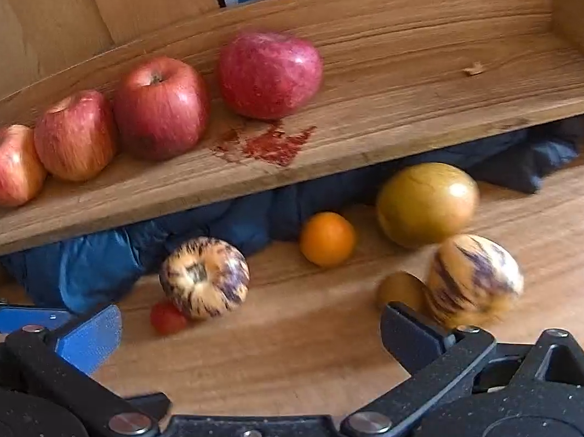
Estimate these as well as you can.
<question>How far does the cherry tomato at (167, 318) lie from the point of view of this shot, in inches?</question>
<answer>9.8 inches, roughly.</answer>
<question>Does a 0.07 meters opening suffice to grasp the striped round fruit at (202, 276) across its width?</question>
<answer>yes</answer>
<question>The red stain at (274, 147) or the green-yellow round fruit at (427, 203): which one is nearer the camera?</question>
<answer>It looks like the green-yellow round fruit is nearer.</answer>
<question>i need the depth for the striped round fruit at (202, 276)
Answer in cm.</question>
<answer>It's about 23.5 centimeters away.</answer>
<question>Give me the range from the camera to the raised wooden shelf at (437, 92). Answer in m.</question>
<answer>It's about 0.254 meters away.</answer>
